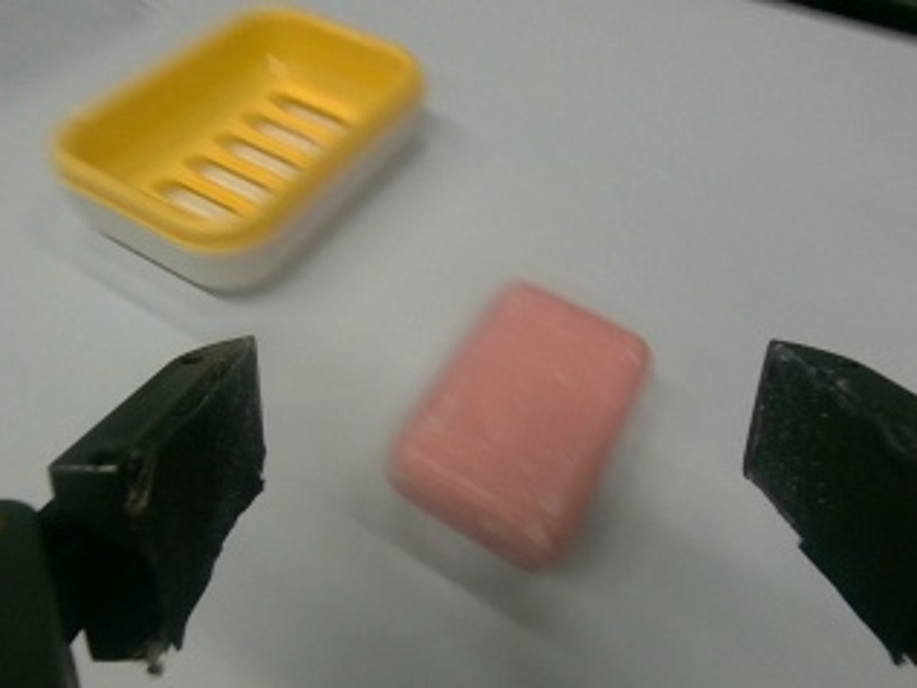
Measure longest side of the soap bar. Report lengths in cm.
7.4 cm
is the yellow dish over 30 cm wide
No
Would you mind estimating how wide the soap bar is in cm?
4.9 cm
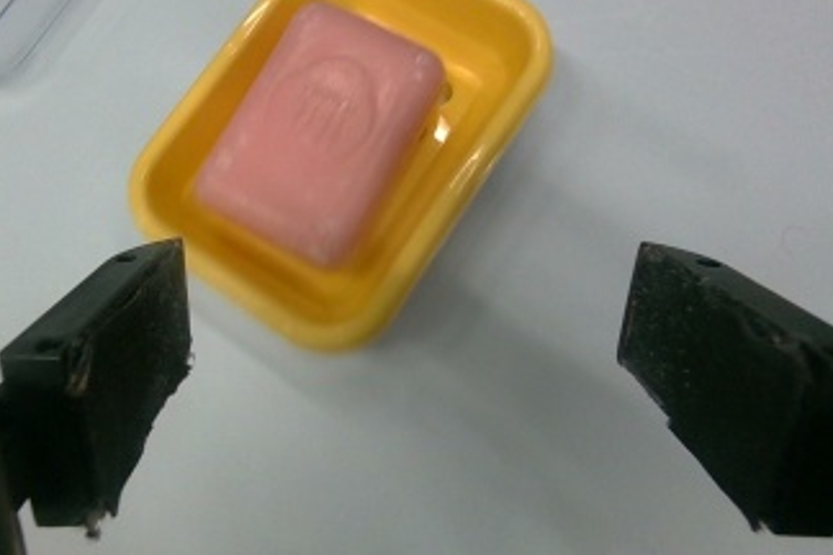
Measure longest side of the pink soap bar. Report lengths in cm.
7.3 cm
is the pink soap bar over 2 cm wide
Yes
